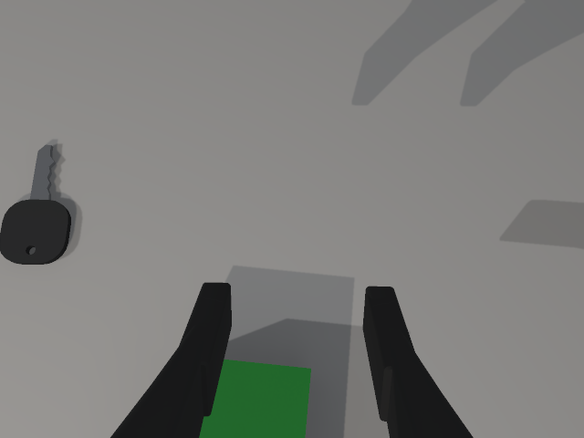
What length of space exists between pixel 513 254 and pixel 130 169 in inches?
6.69

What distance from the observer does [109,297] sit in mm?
213

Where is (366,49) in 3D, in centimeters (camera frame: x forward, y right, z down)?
(24.9, 3.6, -8.2)

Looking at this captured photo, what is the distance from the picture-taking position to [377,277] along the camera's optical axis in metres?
0.216

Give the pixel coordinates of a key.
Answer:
(36, 221)

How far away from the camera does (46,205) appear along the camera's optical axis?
0.221 metres

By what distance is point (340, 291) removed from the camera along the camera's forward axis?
0.214m

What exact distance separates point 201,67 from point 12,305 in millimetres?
133

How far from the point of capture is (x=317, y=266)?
0.217 meters

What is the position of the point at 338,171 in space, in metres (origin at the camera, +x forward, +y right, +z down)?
(0.230, 0.021, -0.021)

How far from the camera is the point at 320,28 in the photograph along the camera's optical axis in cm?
25.2

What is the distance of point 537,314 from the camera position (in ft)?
0.694

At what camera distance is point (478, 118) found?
23.8 cm

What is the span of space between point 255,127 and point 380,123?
0.190 ft
